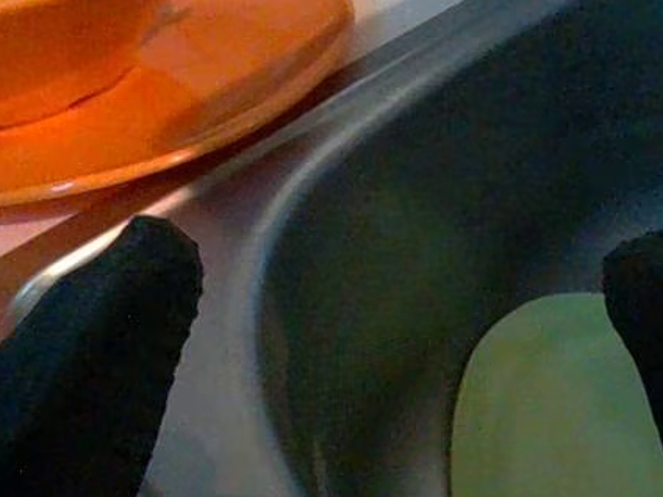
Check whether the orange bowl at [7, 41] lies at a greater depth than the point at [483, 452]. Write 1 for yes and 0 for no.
0
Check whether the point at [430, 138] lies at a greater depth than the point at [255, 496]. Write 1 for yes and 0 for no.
1
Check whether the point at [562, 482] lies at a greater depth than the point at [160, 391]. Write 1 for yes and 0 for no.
1
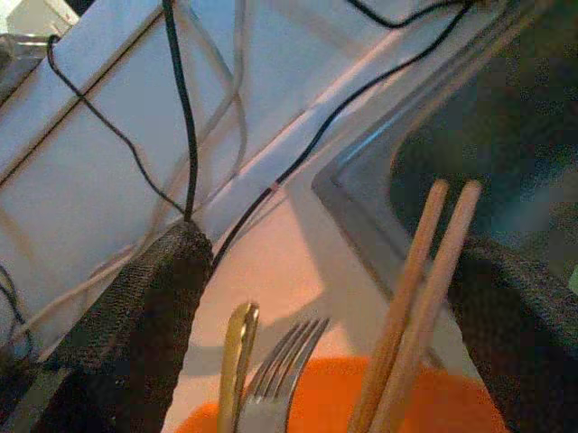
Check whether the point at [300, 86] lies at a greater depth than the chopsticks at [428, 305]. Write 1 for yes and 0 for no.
1
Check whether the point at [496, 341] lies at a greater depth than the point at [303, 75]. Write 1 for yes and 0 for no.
0
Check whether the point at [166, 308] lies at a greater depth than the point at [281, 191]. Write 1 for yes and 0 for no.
0
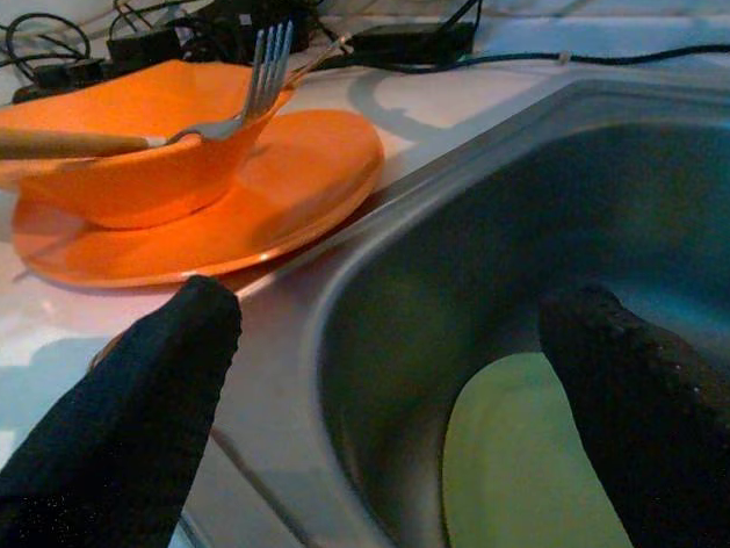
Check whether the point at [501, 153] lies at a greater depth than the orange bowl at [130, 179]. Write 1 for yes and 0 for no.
1
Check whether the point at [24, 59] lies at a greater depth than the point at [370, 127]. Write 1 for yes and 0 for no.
1
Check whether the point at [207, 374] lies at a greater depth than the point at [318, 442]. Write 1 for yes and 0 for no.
0
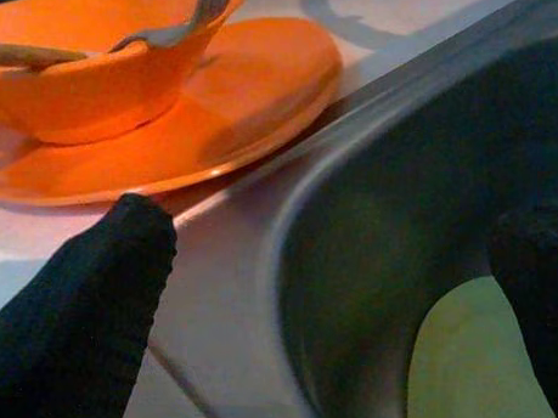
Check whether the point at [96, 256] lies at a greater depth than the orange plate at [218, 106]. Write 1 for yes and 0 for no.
0
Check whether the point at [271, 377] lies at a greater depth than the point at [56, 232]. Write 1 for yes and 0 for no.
0
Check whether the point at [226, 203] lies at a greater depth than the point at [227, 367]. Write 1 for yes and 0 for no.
1
